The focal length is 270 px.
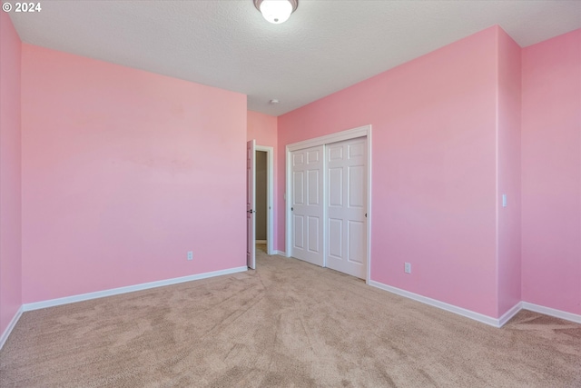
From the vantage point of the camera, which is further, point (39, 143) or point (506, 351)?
point (39, 143)

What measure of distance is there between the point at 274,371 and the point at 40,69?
3.63m

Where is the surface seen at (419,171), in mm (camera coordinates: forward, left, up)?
(3010, -1442, 253)

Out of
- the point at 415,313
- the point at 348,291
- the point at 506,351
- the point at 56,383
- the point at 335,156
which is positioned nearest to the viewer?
the point at 56,383

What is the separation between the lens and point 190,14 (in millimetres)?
2271

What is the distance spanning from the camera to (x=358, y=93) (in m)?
3.69

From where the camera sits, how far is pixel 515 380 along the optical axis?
172cm

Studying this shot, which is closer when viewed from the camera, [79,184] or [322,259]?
[79,184]

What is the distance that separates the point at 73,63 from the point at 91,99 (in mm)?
398

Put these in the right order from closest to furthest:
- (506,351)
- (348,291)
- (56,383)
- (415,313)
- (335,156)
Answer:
1. (56,383)
2. (506,351)
3. (415,313)
4. (348,291)
5. (335,156)

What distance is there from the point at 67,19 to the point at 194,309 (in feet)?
9.46

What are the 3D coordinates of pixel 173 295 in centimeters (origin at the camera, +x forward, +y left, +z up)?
(312, 135, -117)

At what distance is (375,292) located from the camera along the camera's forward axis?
128 inches

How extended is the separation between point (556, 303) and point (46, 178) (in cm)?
523

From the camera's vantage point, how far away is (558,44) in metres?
2.58

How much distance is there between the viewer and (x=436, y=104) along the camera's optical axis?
2.86 metres

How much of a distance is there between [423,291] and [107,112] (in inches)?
161

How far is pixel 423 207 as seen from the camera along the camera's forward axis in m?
2.97

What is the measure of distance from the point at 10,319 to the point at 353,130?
13.4 ft

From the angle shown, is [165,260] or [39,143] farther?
[165,260]

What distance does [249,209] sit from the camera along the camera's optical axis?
4.33m

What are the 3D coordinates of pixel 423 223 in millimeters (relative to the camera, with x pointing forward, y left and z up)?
(2973, -1464, -330)

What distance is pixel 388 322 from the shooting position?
2.49 meters
